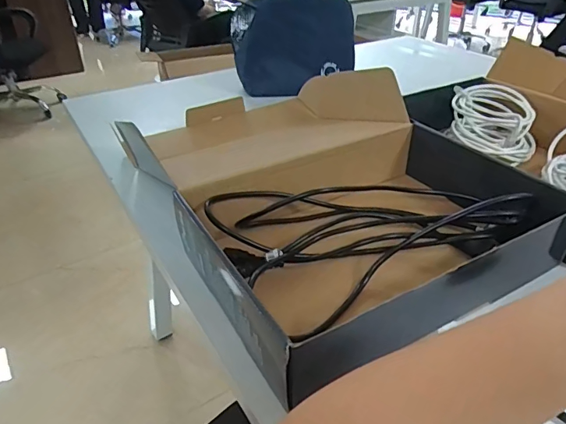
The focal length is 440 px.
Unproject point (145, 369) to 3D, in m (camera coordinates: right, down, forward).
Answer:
(-0.423, 0.485, 1.351)

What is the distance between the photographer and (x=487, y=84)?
700mm

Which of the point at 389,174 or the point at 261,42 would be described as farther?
the point at 261,42

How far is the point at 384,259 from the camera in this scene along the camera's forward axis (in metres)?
0.439

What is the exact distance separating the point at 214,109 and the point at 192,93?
264 millimetres

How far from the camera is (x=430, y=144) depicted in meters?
0.605

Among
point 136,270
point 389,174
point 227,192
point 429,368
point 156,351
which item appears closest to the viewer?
point 429,368

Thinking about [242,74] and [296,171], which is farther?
[242,74]

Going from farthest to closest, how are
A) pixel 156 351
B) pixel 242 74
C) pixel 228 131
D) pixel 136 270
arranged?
pixel 136 270, pixel 156 351, pixel 242 74, pixel 228 131

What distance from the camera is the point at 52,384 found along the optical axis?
1.138 m

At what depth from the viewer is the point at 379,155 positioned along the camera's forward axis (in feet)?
1.932

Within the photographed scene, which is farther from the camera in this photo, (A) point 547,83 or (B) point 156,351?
(B) point 156,351

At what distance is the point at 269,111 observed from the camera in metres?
0.823

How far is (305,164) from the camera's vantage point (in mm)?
536

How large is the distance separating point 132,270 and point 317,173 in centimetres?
134.0

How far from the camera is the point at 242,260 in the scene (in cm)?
45.6

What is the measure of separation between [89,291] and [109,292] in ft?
0.244

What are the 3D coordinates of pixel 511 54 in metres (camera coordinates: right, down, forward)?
(0.408, -0.280, 0.783)

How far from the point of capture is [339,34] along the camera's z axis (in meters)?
0.866

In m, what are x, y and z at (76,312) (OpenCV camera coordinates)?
(-0.731, 0.358, 1.559)

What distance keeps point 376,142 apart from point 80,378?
114.0 centimetres

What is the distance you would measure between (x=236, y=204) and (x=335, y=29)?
52.7 centimetres

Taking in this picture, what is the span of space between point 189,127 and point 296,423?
0.601 m
